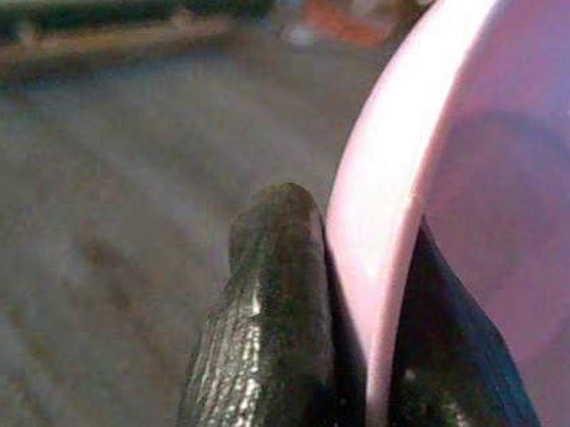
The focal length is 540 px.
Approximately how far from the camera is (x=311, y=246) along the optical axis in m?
0.07

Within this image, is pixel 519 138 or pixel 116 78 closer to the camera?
pixel 519 138

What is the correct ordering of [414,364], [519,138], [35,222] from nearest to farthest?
[414,364]
[519,138]
[35,222]

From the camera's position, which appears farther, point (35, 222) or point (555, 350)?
point (35, 222)

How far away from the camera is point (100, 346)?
16.9 cm

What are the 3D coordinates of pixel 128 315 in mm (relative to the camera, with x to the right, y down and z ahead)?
(-50, 33, 178)

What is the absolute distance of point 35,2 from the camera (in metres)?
0.26

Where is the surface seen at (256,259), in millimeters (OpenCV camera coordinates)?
(-4, 6, 69)

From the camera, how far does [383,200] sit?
6.4 centimetres

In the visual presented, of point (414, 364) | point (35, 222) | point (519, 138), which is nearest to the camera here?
point (414, 364)

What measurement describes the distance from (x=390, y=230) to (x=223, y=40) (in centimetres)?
27.8

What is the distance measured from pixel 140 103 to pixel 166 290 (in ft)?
0.35

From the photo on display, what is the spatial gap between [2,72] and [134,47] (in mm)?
66

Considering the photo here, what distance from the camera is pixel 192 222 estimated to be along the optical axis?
0.21m

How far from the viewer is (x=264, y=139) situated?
0.26 metres

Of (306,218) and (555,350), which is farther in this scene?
(555,350)

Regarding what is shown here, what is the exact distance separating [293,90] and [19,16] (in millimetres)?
141

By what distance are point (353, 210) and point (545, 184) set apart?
7.2cm

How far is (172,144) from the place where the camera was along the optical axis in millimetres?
241

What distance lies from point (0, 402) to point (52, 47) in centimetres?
16.7

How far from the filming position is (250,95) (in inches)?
11.19

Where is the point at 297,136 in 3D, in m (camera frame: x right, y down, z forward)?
(0.006, -0.039, 0.269)

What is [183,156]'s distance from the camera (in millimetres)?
238
